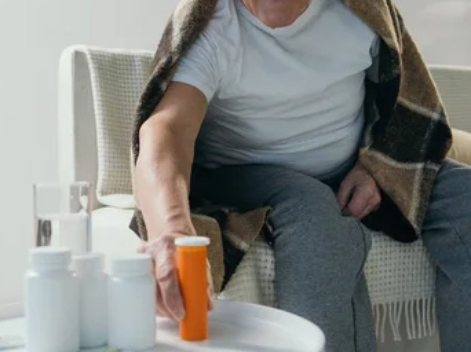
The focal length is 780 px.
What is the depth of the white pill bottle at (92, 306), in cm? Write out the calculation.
Edge pixels: (88, 252), (96, 347)
Physical size ≈ 9.3 cm
Apparent size = √((96 − 88)² + (347 − 252)²) = 95 px
Distance from the camera = focal length × physical size / apparent size = 780 × 9.3 / 95 = 76.4 cm
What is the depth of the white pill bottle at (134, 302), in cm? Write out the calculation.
Edge pixels: (134, 252), (134, 351)
Physical size ≈ 9.4 cm
Apparent size = 351 − 252 = 99 px
Distance from the camera = focal length × physical size / apparent size = 780 × 9.4 / 99 = 74.1 cm
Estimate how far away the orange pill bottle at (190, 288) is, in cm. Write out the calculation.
Edge pixels: (191, 236), (191, 341)
Physical size ≈ 10.3 cm
Apparent size = 341 − 236 = 105 px
Distance from the camera = focal length × physical size / apparent size = 780 × 10.3 / 105 = 76.5 cm
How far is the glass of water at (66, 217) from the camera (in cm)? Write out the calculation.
Edge pixels: (73, 181), (73, 253)
Physical size ≈ 8.9 cm
Apparent size = 253 − 181 = 72 px
Distance from the camera = focal length × physical size / apparent size = 780 × 8.9 / 72 = 96.4 cm
